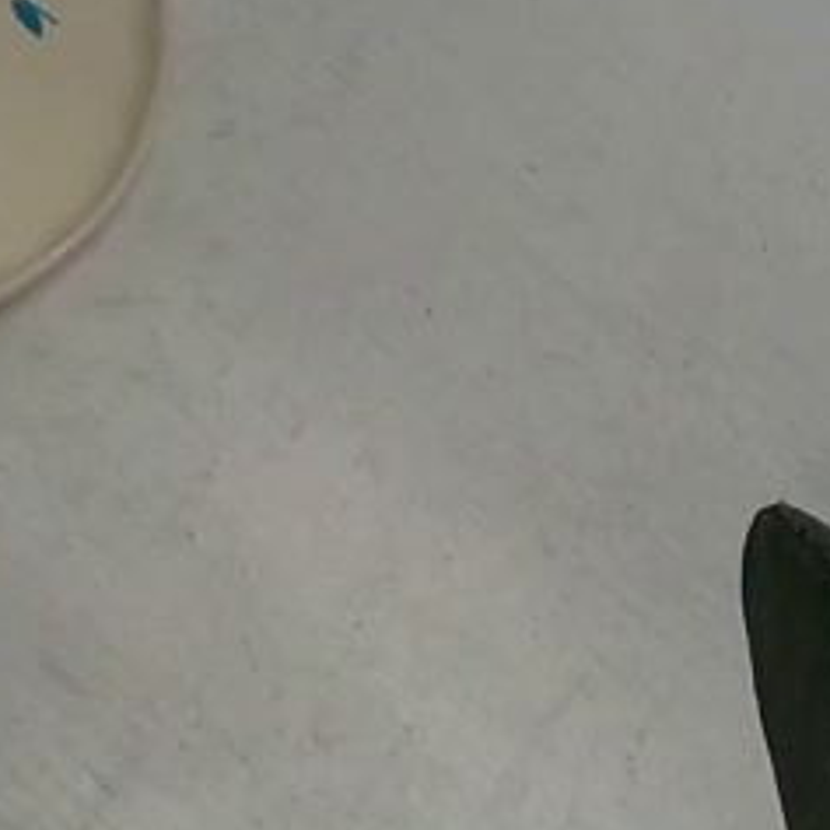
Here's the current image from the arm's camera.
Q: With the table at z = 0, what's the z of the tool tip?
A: The tips are 6.8 inches up.
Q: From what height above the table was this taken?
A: The camera is at 12.2 inches.
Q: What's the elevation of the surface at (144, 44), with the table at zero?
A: Its height is 0.0 inches.
